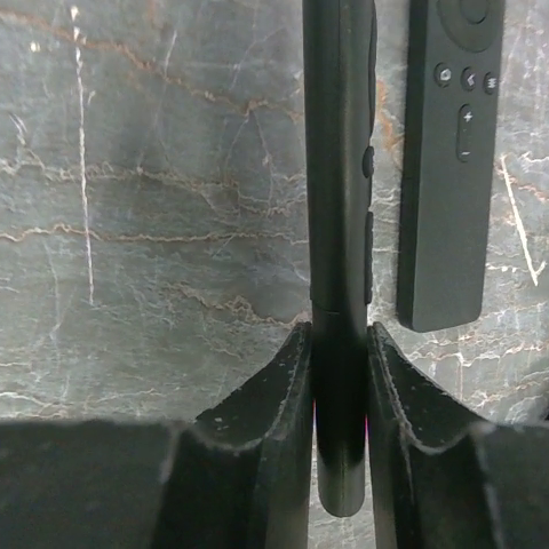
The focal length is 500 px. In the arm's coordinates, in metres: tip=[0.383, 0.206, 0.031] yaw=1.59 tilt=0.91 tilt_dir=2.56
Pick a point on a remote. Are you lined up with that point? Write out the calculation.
Remote: at (454, 25)
Spot straight below the gripper: (305, 316)
Error right in the picture ≈ 0.052 m
Error up in the picture ≈ 0.096 m
Picture right, in the arm's axes = (cos(yaw), sin(yaw)) = (cos(1.59), sin(1.59)) = (-0.019, 1.000)
Picture up, in the arm's axes = (-sin(yaw), cos(yaw)) = (-1.000, -0.019)
Move = error right × picture right + error up × picture up = 0.052 × (-0.019, 1.000) + 0.096 × (-1.000, -0.019) = (-0.097, 0.050) m
New position = tip + move = (0.383, 0.206) + (-0.097, 0.050) = (0.286, 0.256) m
Distance to move = √((-0.097)² + 0.050²) = 0.109 m
Lined up (within 0.02 m)? 0.109 ≥ 0.02, so no
